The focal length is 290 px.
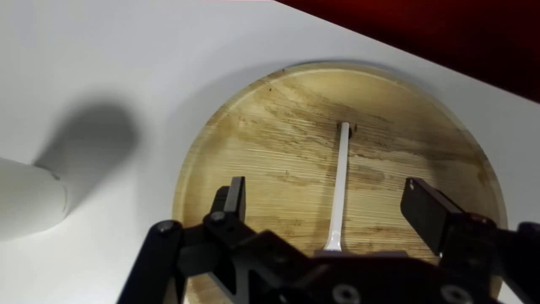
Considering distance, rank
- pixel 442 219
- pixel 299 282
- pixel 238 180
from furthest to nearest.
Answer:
pixel 238 180
pixel 442 219
pixel 299 282

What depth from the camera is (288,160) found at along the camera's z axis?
0.847ft

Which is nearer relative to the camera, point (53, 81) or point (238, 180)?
point (238, 180)

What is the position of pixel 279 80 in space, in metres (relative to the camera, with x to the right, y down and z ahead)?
(0.012, -0.064, 0.257)

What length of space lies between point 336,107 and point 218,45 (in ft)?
0.422

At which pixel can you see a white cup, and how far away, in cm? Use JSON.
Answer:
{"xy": [29, 198], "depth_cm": 20.7}

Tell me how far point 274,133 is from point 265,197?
0.058 meters

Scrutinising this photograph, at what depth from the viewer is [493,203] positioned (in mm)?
234

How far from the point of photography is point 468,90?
0.271 m

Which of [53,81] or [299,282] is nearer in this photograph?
[299,282]

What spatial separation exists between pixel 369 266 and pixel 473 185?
21.5cm

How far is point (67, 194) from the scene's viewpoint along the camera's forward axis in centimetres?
25.7

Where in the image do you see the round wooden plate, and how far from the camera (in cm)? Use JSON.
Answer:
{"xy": [274, 147], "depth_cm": 26.0}

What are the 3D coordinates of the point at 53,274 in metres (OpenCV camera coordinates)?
(-0.182, 0.105, 0.247)

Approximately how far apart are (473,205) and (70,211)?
34.5 cm

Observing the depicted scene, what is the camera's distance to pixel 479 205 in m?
0.238

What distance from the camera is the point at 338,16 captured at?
35.1 centimetres

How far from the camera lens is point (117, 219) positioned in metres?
0.255

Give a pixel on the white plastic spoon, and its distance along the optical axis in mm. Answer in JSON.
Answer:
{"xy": [341, 181], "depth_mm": 255}

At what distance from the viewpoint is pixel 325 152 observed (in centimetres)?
26.0
